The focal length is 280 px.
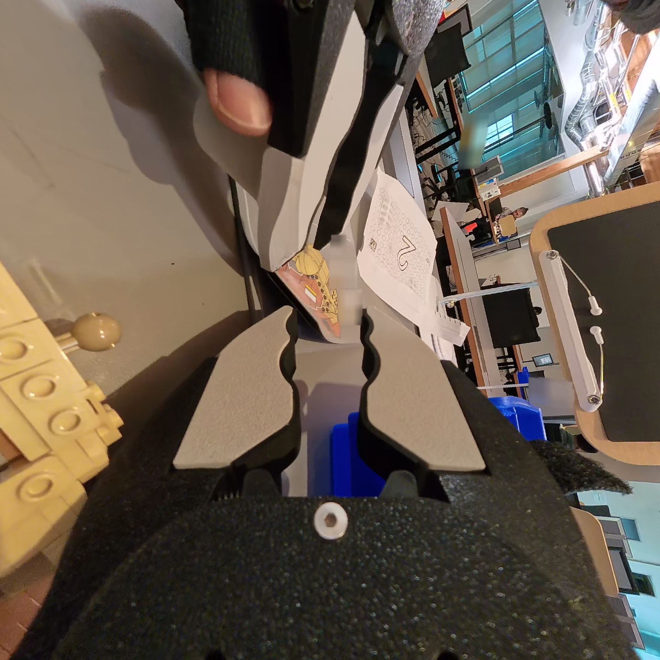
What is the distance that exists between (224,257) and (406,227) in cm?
26.0

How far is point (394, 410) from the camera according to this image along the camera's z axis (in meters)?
0.08

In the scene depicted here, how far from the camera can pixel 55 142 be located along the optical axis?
9.5 centimetres

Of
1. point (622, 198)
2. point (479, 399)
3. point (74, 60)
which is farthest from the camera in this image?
point (622, 198)

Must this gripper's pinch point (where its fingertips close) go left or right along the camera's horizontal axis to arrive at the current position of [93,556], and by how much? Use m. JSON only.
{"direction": "left", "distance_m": 0.041}

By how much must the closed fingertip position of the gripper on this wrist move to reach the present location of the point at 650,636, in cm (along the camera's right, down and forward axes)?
(506.9, 485.1, 423.0)

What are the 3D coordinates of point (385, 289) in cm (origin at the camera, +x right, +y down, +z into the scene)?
(5.9, -4.3, 29.4)

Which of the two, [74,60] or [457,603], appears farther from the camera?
[74,60]

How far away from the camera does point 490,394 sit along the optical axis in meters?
1.50

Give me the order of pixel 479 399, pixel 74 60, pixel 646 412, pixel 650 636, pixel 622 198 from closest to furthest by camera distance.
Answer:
pixel 479 399, pixel 74 60, pixel 646 412, pixel 622 198, pixel 650 636

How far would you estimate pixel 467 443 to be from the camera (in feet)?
0.22

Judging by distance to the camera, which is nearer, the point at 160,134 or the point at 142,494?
the point at 142,494

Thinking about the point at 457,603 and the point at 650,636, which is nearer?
the point at 457,603

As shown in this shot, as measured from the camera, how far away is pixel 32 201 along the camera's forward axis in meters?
0.09

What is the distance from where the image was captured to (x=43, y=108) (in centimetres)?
9.4

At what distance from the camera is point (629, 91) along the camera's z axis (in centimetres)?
434.7

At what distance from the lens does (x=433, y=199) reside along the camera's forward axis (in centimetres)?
471.7

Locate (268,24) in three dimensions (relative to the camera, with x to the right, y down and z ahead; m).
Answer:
(-0.018, -0.090, 0.081)

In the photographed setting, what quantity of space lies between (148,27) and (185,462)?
0.643 ft

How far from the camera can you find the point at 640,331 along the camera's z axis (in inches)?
13.30

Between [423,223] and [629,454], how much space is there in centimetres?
36.7

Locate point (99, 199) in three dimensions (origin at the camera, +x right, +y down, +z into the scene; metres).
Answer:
(-0.085, -0.048, 0.102)

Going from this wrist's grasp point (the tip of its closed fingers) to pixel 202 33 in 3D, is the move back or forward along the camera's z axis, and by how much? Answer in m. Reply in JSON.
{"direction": "back", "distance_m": 0.064}

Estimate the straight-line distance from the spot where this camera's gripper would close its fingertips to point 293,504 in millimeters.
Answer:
102

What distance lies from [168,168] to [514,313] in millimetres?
2691

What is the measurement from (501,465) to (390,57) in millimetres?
158

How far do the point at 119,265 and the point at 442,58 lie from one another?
3.52 metres
